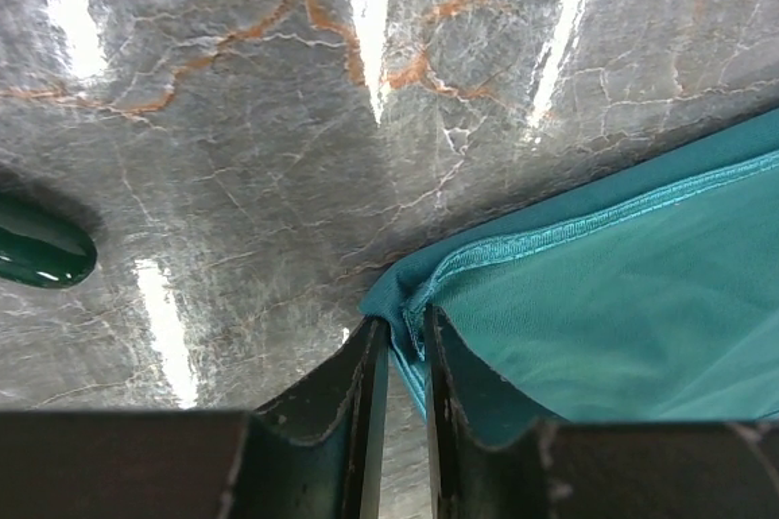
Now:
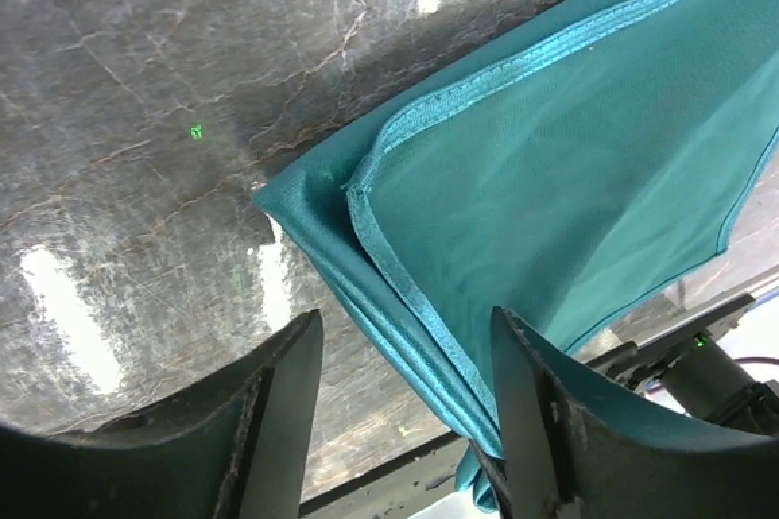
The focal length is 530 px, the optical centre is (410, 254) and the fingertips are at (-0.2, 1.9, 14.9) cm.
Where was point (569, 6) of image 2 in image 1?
[664, 163]
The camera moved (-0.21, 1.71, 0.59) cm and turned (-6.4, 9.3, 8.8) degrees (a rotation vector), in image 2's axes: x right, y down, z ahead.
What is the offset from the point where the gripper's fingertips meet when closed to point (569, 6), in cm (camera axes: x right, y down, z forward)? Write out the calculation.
Same point in image 1: (664, 163)
Lens distortion: small
With the camera's turn undone = (664, 163) rotated by (6.4, -9.3, -8.8) degrees = (550, 77)
Disparity in y = 77 - 6 = 71 px
Pixels from centre = 77 - 254 = -177 px
Depth = (focal length · move down - pixels from centre · move ahead) / disparity = (530 · 1.71 - (-177) · 0.59) / 71 = (906.3 - (-104.43)) / 71 = 1010.73 / 71 = 14.2 cm
Right of the camera = (x - centre x) · depth / focal length = (569 - 410) · 14.2 / 530 = 4.3 cm
Down from the camera = (y - centre y) · depth / focal length = (6 - 254) · 14.2 / 530 = -6.6 cm
From the fingertips = (right, down, depth) - fingertips = (4.3, -6.6, 14.2) - (-0.2, 1.9, 14.9) = (4.5, -8.5, -0.7) cm
Is that point where the fingertips would close? no
